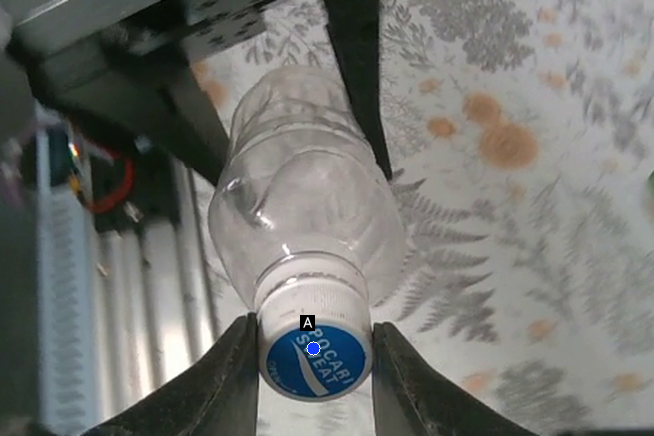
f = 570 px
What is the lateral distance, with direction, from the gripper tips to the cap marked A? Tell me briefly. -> Probably 0.1cm left.
